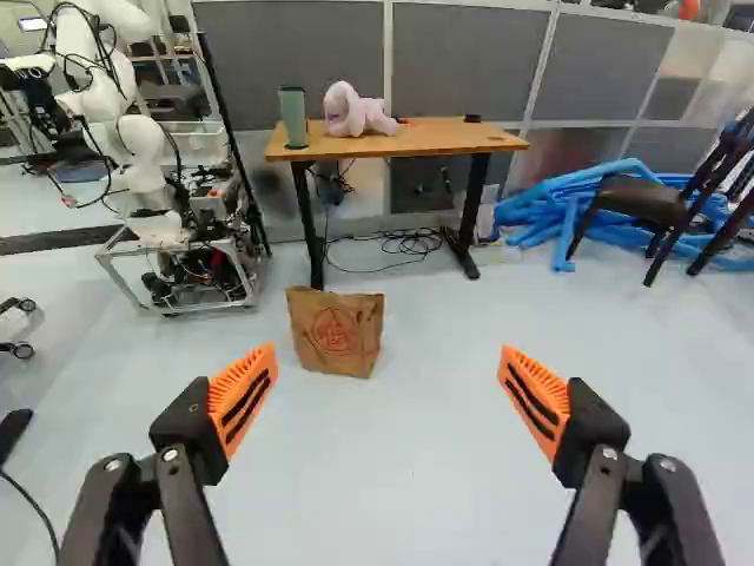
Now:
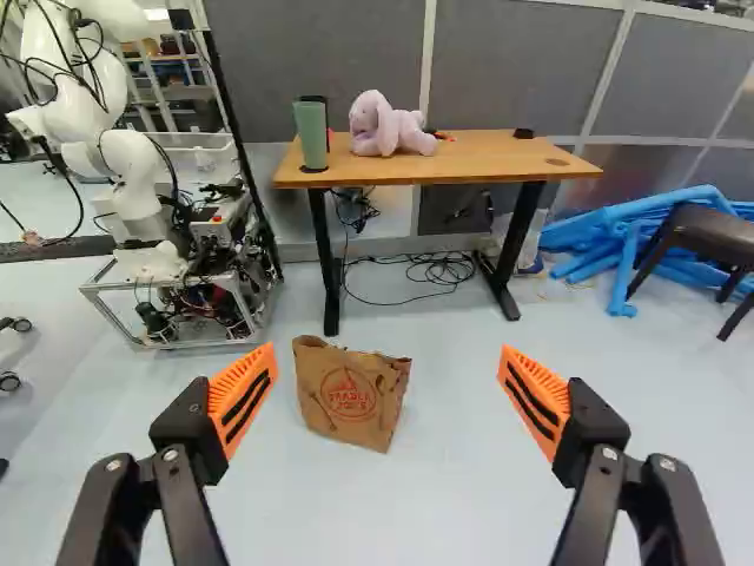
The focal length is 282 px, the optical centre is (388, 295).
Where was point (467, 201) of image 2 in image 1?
[429, 180]
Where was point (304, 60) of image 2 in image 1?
[282, 58]
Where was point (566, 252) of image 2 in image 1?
[519, 225]
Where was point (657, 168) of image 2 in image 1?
[593, 147]
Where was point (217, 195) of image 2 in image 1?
[209, 177]
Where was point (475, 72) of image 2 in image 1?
[430, 67]
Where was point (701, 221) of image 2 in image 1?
[624, 187]
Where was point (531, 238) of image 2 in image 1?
[485, 209]
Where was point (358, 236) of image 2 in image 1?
[337, 215]
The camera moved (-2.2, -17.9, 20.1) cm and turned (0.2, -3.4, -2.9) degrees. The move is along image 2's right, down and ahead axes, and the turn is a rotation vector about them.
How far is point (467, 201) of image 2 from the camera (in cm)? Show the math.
Same point in image 1: (429, 180)
Lens distortion: small
Without the rotation = (429, 180) rotated by (-0.2, 3.4, 2.9) degrees = (452, 183)
Shift in y = 183 - 201 = -18 px
Pixels from centre = 183 - 295 = -112 px
Depth = (focal length × move down - pixels from centre × move ahead) / shift = (282 × (-17.9) - (-112) × 20.1) / (-18) = (-5047.8 - (-2251.2)) / (-18) = -2796.6 / (-18) = 155.4 cm
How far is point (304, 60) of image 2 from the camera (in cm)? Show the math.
Same point in image 1: (282, 58)
Lens distortion: small
Without the rotation = (282, 58) rotated by (-0.2, 3.4, 2.9) degrees = (313, 60)
Shift in x = 313 - 304 = 9 px, too small to triangulate
Estimated depth ≈ 112.2 cm
